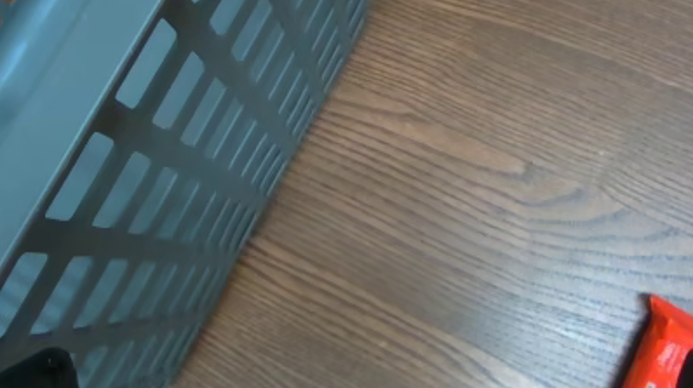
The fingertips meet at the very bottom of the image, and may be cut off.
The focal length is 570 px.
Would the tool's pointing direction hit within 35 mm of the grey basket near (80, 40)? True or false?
false
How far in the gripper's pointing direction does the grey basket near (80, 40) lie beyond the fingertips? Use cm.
~6.8 cm
